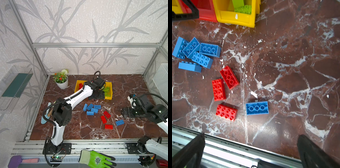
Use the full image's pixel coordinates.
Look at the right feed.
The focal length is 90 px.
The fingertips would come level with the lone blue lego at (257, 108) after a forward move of 15.7 centimetres.
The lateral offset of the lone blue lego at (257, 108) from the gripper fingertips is 2.5 centimetres to the right.
